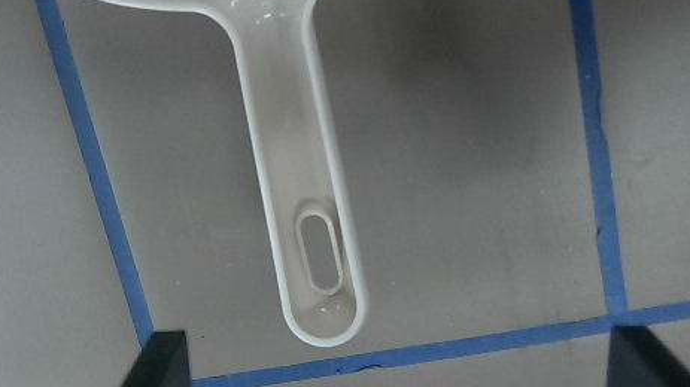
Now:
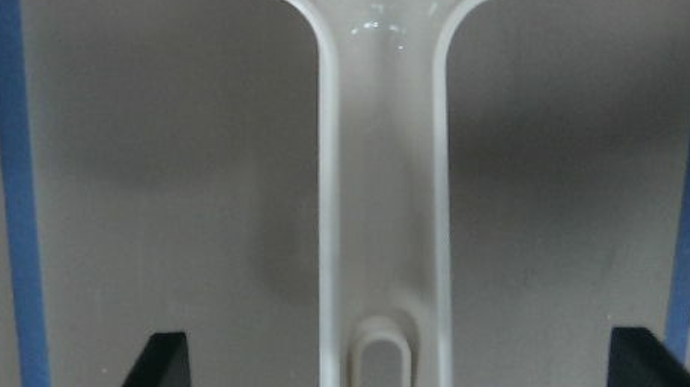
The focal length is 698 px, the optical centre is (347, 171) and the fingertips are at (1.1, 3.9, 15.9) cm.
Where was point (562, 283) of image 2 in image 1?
[497, 171]
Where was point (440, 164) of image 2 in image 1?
[319, 102]
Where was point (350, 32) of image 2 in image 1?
[254, 24]
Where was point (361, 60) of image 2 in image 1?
[265, 42]
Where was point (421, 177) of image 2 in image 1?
[311, 113]
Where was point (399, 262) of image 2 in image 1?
[313, 167]
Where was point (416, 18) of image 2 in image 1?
[292, 5]
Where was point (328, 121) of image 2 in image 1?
[245, 91]
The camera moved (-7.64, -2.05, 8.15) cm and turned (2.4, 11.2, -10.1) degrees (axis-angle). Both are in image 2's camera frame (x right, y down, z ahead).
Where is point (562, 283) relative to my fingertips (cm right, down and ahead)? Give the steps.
Same point in image 1: (497, 171)
Lens distortion: small
With the camera's turn undone = (497, 171) rotated by (-2.4, -11.2, 10.1) degrees = (354, 214)
Disparity in x = 354 − 562 = -208 px
Pixels from centre = 354 − 347 = 7 px
Depth = (focal length × move right − pixels from centre × move ahead) / disparity = (698 × (-7.64) − 7 × 8.15) / (-208) = (-5332.72 − 57.05) / (-208) = -5389.77 / (-208) = 25.9 cm
Right of the camera = (x − centre x) × depth / focal length = (562 − 347) × 25.9 / 698 = 8.0 cm
Down from the camera = (y − centre y) × depth / focal length = (283 − 171) × 25.9 / 698 = 4.2 cm
From the fingertips = (right, down, depth) − fingertips = (8.0, 4.2, 25.9) − (1.1, 3.9, 15.9) = (6.9, 0.3, 10.0) cm
Would the fingertips close on that exact spot? no
